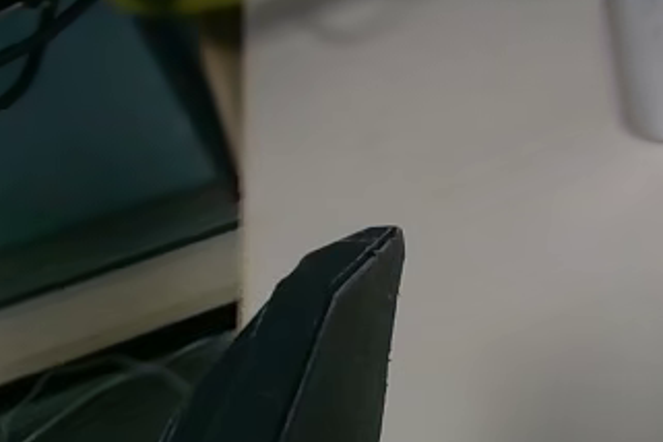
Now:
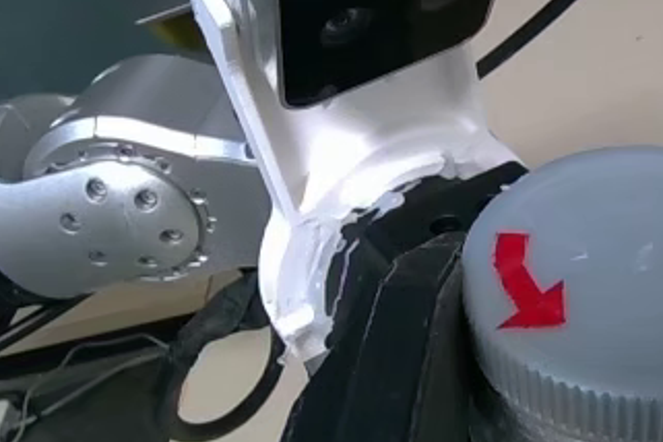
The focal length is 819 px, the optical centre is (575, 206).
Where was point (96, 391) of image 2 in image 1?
[71, 417]
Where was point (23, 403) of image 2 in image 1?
out of view
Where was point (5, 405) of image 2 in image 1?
out of view
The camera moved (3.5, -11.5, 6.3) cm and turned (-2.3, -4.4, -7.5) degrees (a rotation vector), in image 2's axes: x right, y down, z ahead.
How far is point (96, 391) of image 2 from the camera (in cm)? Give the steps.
Match in image 1: (71, 417)
Lens distortion: small
Without the rotation = (71, 417) rotated by (2.3, 4.4, 7.5) degrees = (138, 314)
Shift in y = 314 - 391 = -77 px
Pixels from centre = 314 - 206 = 108 px
Depth = (focal length * move down - pixels from centre * move ahead) / shift = (819 * (-11.5) - 108 * 6.3) / (-77) = (-9418.5 - 680.4) / (-77) = -10098.9 / (-77) = 131.2 cm
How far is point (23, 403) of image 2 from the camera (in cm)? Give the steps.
Match in image 1: out of view, so can't triangulate
Estimated depth ~ 130.6 cm
